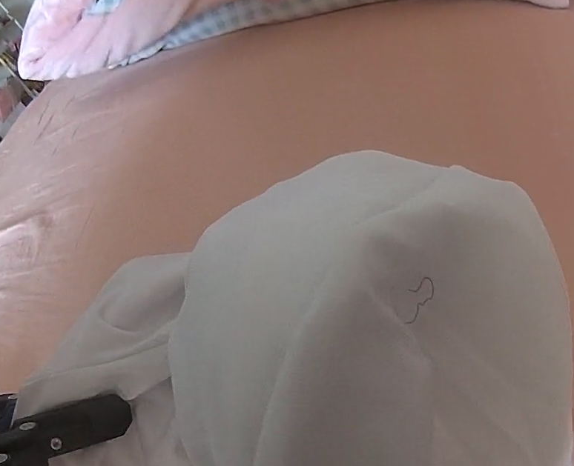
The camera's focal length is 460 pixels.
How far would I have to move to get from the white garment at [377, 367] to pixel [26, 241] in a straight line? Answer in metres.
0.68

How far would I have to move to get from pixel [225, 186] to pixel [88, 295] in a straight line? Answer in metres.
0.18

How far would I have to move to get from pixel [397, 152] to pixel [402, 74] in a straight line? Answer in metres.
0.13

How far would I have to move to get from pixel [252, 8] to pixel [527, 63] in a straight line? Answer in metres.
0.45

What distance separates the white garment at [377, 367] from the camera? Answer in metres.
0.07

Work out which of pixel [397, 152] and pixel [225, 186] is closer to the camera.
pixel [397, 152]

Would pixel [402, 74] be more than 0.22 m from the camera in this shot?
Yes.

